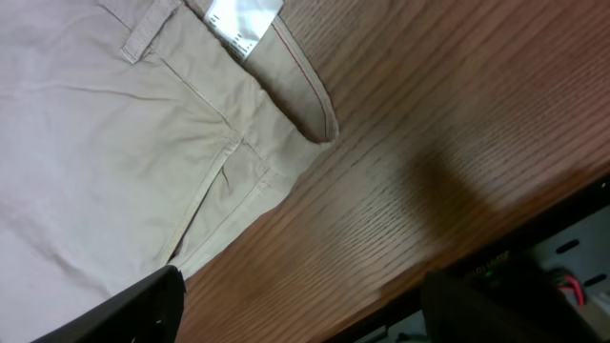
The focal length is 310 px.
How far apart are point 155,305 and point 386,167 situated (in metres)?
0.20

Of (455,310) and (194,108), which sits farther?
(194,108)

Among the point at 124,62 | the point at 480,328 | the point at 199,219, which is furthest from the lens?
the point at 199,219

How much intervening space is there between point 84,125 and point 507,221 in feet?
1.13

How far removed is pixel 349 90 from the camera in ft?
0.72

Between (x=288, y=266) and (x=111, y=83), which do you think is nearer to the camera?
(x=111, y=83)

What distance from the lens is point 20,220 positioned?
292 millimetres

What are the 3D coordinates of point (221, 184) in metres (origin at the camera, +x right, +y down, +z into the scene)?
(-0.067, 0.012, 0.257)

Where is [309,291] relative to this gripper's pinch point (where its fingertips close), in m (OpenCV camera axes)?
(0.007, 0.081, 0.200)

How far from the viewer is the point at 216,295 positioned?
1.011 ft

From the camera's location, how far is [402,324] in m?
0.28

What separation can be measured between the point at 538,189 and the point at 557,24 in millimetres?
117

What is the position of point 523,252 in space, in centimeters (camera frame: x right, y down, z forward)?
(17.8, 6.6, 24.6)

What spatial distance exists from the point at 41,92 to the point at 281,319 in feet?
0.95

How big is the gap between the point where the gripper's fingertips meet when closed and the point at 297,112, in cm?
15.5

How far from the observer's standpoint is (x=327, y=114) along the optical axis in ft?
0.75

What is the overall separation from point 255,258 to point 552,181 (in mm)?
249

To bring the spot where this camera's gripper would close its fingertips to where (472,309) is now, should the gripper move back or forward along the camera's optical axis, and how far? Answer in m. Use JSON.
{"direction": "back", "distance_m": 0.027}

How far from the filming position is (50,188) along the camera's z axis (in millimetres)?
275

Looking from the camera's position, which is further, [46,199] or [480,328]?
[46,199]

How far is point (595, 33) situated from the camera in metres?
0.19

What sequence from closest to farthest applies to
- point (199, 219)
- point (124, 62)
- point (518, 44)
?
point (518, 44) → point (124, 62) → point (199, 219)

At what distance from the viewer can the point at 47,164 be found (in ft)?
0.87

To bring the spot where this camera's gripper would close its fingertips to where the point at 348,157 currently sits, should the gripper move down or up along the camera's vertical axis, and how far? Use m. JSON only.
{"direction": "up", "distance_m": 0.045}

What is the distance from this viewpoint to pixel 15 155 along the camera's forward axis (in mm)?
264

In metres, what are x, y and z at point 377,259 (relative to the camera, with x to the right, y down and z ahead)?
(0.067, 0.079, 0.274)

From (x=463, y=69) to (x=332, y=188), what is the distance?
0.414ft
